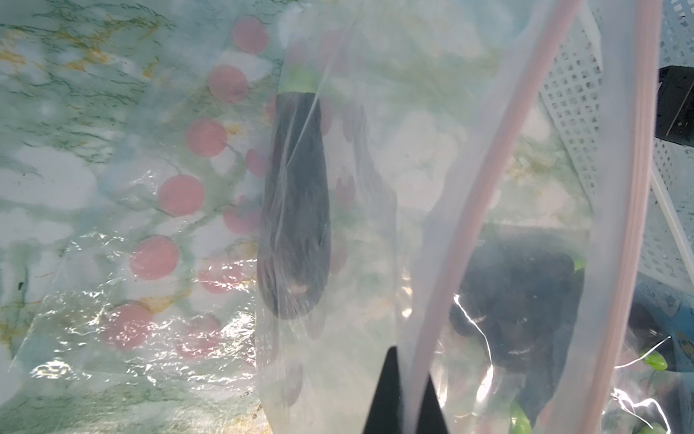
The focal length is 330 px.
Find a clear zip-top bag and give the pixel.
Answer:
[426, 103]

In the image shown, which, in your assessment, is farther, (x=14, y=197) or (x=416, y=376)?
(x=14, y=197)

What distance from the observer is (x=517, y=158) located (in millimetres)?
335

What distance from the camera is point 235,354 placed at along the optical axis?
0.873 feet

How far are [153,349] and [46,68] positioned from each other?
18.0 cm

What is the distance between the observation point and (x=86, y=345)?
0.800 feet

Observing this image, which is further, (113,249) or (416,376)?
(113,249)

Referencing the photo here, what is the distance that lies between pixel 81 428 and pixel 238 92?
0.220 metres

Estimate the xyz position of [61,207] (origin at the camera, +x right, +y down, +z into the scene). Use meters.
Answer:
(-0.173, -0.008, 0.238)

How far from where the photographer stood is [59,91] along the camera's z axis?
0.772ft

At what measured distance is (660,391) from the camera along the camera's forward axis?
0.402 m

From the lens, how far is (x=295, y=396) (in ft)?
0.886

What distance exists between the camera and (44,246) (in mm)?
237

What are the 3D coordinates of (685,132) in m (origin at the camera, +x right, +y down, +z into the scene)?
(0.327, -0.075, 0.269)

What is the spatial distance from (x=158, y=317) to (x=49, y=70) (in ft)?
0.532

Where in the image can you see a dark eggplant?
(294, 205)

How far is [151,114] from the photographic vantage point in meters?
0.248

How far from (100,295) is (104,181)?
0.068 m
